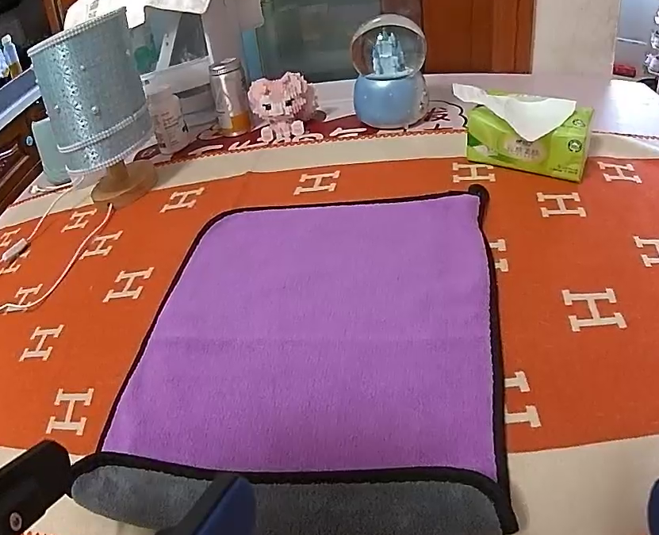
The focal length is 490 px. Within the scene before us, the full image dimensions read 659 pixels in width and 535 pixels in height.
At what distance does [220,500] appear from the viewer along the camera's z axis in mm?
100

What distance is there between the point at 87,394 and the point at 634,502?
1.387 ft

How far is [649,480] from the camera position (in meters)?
0.23

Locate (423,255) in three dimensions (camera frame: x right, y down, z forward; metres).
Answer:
(0.081, -0.011, 0.413)

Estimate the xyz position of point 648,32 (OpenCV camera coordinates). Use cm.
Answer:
(196.9, -169.4, 246.2)

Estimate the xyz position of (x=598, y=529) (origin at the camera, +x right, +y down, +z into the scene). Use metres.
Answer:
(0.147, 0.149, 0.214)

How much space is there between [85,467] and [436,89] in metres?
0.71

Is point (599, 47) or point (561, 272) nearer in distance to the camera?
point (561, 272)

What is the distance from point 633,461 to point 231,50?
2.564 ft

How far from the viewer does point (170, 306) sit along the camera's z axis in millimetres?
427

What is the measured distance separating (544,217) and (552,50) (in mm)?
495

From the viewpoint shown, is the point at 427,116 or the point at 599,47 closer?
the point at 427,116

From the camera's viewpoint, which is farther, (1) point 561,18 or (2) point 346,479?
(1) point 561,18

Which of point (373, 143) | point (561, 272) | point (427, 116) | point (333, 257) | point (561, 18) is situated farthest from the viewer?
point (561, 18)

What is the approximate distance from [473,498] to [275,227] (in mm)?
331

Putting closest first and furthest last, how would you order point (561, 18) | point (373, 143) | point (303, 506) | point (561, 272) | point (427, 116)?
point (303, 506) → point (561, 272) → point (373, 143) → point (427, 116) → point (561, 18)

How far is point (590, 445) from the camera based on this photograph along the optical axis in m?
0.26

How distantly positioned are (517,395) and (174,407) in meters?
0.25

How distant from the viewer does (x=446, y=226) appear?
437 mm

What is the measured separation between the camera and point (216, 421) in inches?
12.81

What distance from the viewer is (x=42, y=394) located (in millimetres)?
387

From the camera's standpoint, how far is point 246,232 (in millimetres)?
489

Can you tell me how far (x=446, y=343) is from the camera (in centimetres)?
33.7
